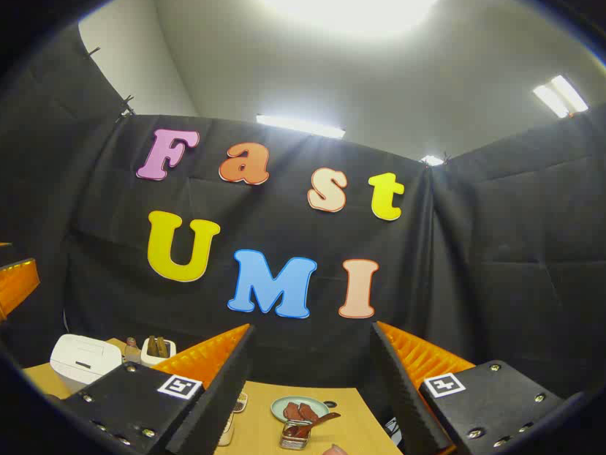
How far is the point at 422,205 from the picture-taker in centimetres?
110.6

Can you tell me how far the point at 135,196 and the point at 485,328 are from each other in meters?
1.527

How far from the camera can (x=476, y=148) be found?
90.1 centimetres

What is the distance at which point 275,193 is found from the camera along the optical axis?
1.018 metres

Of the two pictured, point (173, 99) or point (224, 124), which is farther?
point (173, 99)

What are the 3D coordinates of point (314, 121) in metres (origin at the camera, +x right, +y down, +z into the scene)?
(0.139, -1.549, 2.761)

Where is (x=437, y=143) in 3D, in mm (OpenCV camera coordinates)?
(1769, -1281, 2561)

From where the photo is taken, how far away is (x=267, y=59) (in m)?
1.801

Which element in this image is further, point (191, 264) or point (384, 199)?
point (384, 199)

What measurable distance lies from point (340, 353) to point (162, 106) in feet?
10.002

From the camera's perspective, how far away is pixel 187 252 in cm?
87.5

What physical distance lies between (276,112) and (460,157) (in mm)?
2383

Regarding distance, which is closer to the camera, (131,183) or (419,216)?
(131,183)

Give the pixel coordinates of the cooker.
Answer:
[85, 359]

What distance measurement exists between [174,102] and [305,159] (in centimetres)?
233.1

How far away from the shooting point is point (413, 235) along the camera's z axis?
3.441 ft

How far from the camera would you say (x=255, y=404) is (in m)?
0.589

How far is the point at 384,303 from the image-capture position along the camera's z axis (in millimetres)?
941
